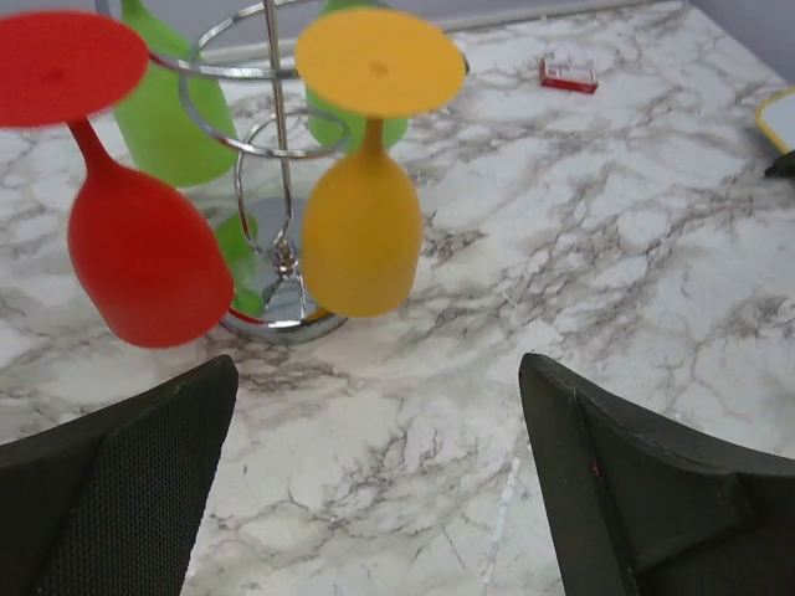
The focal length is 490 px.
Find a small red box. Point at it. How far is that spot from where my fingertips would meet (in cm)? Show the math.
Where the fingertips would meet: at (378, 365), depth ≈ 14.9 cm
Small red box: at (569, 77), depth ≈ 61.2 cm
Forward = object depth - fingertip depth = 61.2 - 14.9 = 46.3 cm
Right of the fingertips ≈ 21.9 cm
Down from the fingertips ≈ -30.6 cm
Total distance = √(forward² + right² + down²) = √(46.3² + 21.9² + (-30.6)²) = 59.7 cm
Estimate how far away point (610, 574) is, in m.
0.089
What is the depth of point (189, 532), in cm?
11.4
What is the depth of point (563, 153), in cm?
55.4
